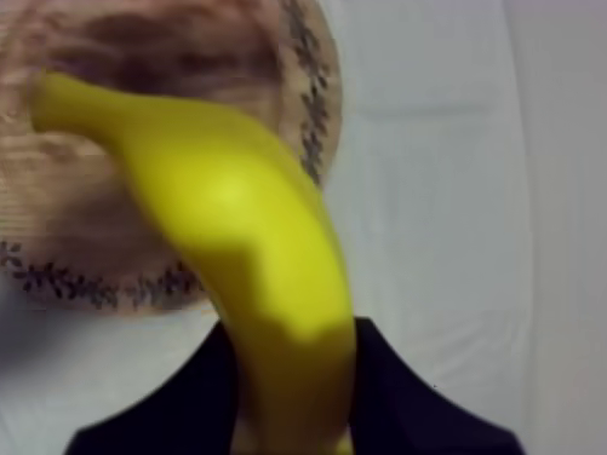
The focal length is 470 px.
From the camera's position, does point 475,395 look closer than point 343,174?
No

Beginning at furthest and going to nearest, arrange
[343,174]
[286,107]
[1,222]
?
[343,174] > [286,107] > [1,222]

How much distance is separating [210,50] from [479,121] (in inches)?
10.05

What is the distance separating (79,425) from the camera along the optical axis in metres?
0.310

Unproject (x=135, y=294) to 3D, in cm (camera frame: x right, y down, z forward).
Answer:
(-11.5, 4.6, 30.5)

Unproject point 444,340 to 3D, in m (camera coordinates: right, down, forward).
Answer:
(0.136, 0.110, 0.434)

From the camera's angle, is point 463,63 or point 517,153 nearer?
point 463,63

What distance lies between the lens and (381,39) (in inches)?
14.41

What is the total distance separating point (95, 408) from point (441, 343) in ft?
1.040

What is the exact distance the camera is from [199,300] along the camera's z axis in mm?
321

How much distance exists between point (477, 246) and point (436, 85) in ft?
0.522

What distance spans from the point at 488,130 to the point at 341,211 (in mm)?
177

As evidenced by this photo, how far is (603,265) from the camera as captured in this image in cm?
40.7

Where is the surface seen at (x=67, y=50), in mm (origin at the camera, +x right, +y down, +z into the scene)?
(-161, -121, 275)

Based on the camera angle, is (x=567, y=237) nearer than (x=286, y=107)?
No

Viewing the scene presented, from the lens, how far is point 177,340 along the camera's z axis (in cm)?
33.3

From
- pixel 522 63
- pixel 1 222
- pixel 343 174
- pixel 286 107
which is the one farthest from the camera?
pixel 522 63

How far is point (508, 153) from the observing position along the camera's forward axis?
0.436m

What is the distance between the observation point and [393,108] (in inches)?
14.89

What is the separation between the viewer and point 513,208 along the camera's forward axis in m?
0.448

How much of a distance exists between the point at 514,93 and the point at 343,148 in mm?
209

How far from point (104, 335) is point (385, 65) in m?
0.305

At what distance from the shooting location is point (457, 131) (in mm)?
407
